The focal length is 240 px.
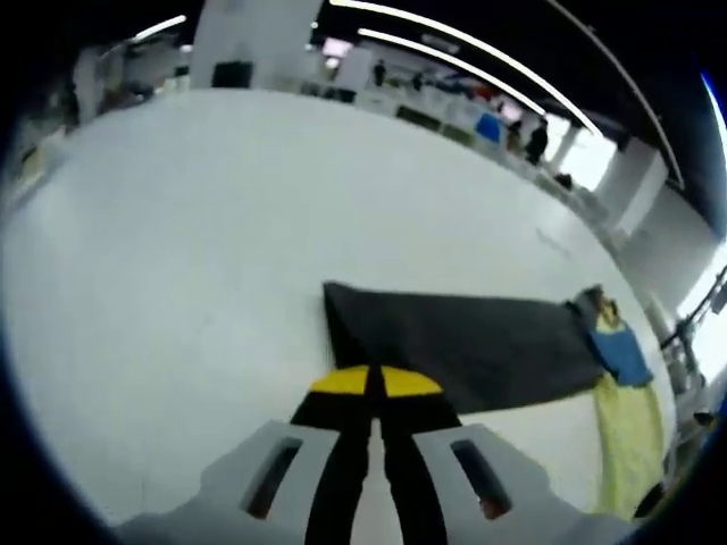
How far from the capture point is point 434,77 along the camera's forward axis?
4.53 meters

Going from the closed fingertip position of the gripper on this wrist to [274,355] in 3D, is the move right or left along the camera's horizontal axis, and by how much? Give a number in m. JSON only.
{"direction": "left", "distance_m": 0.053}

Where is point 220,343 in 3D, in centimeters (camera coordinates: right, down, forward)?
(-8.7, 4.5, 11.3)

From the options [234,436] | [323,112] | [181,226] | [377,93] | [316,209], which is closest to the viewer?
[234,436]

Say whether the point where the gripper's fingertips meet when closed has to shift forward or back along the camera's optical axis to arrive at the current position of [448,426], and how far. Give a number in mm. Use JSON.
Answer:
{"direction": "back", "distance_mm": 62}

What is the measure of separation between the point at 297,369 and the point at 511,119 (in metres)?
5.70

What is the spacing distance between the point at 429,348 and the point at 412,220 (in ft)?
0.51

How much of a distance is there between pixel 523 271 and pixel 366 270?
0.22 metres

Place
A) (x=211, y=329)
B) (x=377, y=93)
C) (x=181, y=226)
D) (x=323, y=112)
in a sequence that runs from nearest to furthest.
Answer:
(x=211, y=329)
(x=181, y=226)
(x=323, y=112)
(x=377, y=93)

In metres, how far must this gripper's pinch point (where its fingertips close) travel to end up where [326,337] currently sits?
0.03

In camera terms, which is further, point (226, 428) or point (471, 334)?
point (471, 334)

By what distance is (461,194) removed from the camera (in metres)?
0.39

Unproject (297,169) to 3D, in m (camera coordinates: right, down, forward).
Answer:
(-0.095, -0.119, 0.274)

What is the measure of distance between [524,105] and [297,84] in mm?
5649

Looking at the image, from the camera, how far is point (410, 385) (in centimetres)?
9.1

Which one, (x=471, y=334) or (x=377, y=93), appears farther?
(x=377, y=93)

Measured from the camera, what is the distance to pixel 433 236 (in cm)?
25.5

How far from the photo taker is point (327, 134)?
40.9 centimetres

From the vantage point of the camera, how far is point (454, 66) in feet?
13.71

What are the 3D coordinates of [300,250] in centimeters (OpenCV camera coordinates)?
(-5.7, -1.2, 18.3)

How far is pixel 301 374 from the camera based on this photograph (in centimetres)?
11.9

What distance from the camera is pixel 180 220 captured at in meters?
0.16

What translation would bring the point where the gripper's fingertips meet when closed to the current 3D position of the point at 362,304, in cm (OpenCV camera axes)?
(-0.4, -2.4, 3.6)

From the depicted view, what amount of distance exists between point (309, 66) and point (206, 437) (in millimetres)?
2469

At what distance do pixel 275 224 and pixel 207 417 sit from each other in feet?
0.52

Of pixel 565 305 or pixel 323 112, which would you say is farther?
pixel 323 112

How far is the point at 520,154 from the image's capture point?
195.7 cm
